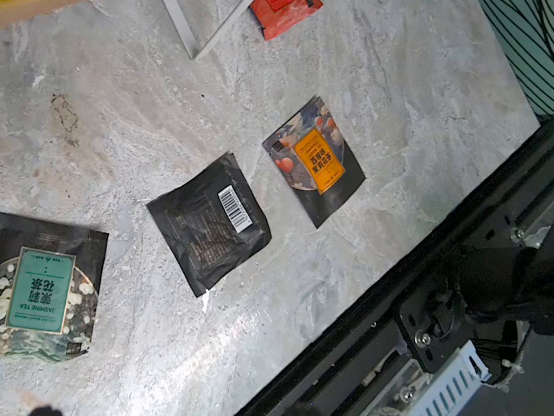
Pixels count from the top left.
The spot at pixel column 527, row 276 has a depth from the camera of 419 mm.
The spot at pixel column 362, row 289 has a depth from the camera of 433 mm.
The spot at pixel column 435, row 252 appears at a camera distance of 495 mm.
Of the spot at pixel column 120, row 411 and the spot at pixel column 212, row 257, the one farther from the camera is the spot at pixel column 212, row 257.
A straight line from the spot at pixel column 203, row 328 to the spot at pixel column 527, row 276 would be 273 mm long.
